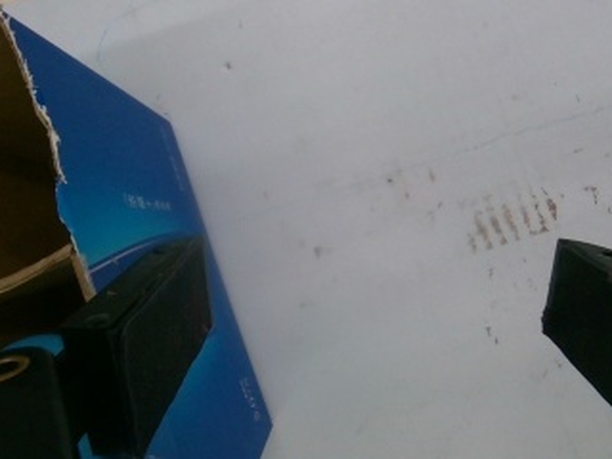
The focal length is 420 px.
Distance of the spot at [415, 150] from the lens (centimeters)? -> 30.8 cm.
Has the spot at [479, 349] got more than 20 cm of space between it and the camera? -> Yes.
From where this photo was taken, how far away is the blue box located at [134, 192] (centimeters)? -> 22.2 cm.
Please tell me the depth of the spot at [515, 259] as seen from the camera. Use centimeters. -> 30.4 cm.
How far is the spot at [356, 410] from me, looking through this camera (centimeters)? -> 31.7 cm.
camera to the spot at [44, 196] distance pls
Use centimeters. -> 30.4 cm.
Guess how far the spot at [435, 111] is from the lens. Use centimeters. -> 30.7 cm.
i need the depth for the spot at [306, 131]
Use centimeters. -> 31.5 cm.
